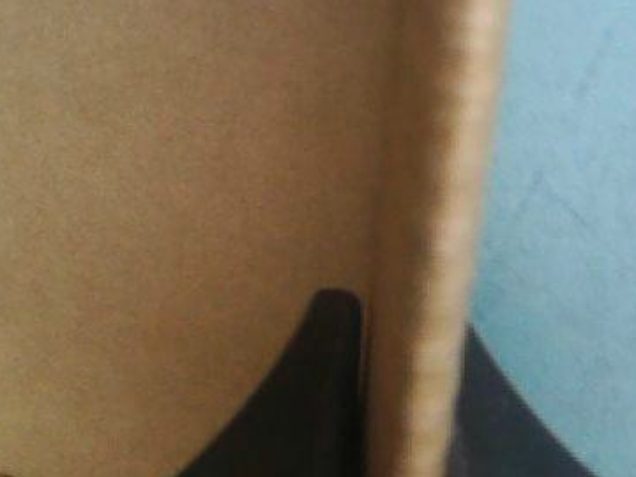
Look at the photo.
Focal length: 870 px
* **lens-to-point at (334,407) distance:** 9.1 cm
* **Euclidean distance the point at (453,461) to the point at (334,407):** 1.5 cm
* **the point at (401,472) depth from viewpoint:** 8.4 cm
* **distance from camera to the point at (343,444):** 8.9 cm
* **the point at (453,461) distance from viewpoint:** 8.1 cm
